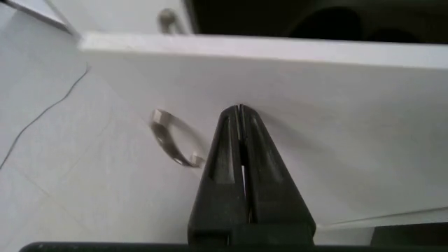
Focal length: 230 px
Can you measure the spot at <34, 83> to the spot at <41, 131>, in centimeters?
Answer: About 35.5 centimeters
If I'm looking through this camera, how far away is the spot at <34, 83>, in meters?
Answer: About 1.348 meters
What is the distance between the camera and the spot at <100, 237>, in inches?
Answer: About 36.2 inches
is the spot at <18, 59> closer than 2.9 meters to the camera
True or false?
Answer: True
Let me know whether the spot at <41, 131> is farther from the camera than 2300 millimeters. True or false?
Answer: False
